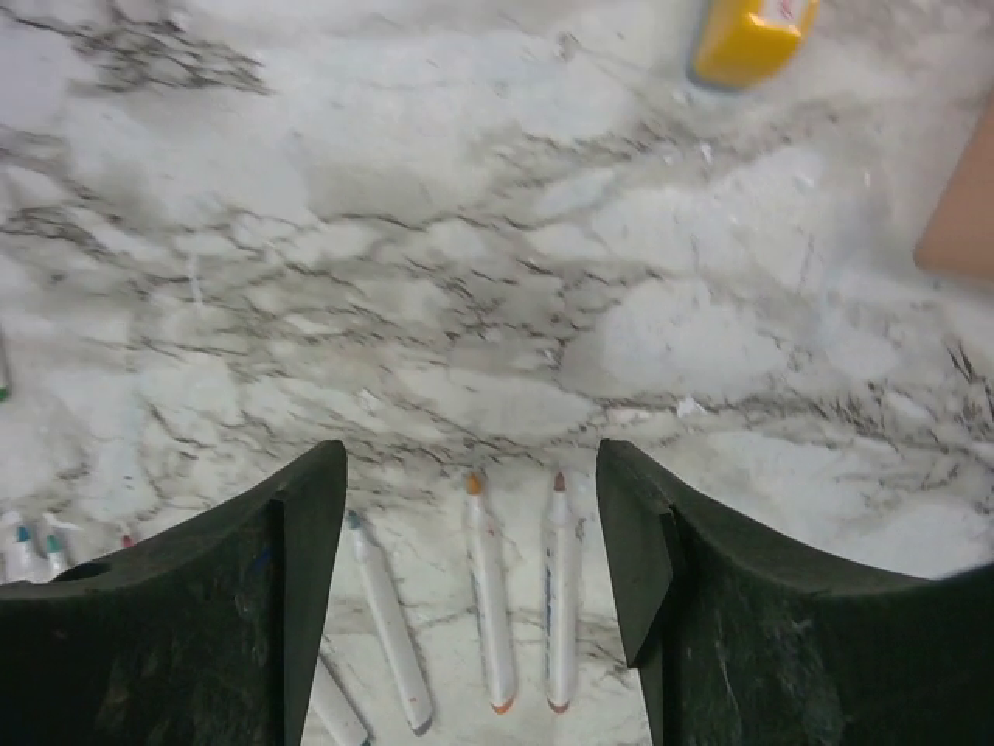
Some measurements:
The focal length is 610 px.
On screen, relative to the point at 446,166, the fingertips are lower.
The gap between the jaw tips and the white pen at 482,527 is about 4.2 inches.
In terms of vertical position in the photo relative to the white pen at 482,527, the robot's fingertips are further up.
